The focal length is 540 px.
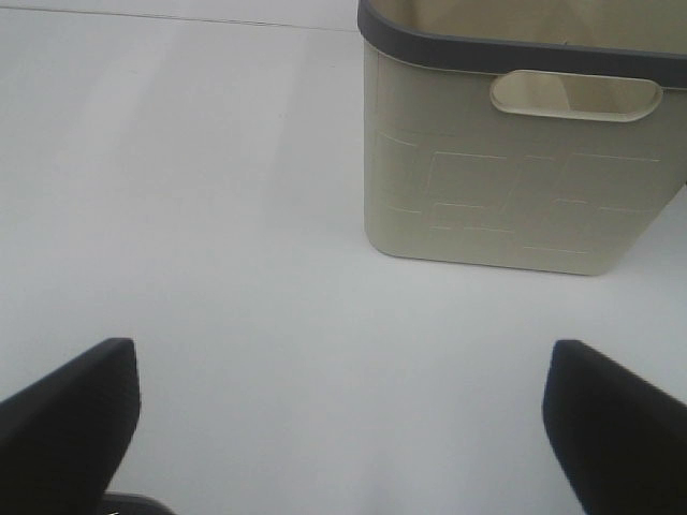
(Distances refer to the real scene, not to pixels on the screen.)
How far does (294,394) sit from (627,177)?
0.854ft

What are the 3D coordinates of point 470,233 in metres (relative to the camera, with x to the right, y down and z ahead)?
(0.096, -0.004, 0.408)

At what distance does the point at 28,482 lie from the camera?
0.080 m

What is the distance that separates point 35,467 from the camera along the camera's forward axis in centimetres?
8.2

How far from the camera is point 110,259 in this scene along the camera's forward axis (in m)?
0.434

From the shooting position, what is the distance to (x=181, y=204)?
47.6 cm

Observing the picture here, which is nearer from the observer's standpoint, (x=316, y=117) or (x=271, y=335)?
(x=271, y=335)

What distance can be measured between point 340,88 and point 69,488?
21.44 inches

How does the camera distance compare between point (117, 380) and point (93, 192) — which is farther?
point (93, 192)

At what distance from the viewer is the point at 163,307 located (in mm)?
408

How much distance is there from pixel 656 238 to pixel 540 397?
0.658ft

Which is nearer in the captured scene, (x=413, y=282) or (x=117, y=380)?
(x=117, y=380)

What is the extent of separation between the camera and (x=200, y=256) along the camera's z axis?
0.440m

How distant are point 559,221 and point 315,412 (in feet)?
0.716

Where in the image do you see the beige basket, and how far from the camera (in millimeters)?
(516, 161), 344 millimeters

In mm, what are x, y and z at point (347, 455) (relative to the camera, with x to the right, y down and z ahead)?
(2, 138, 345)

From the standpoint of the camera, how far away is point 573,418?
109 mm

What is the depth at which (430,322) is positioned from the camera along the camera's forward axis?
0.410m
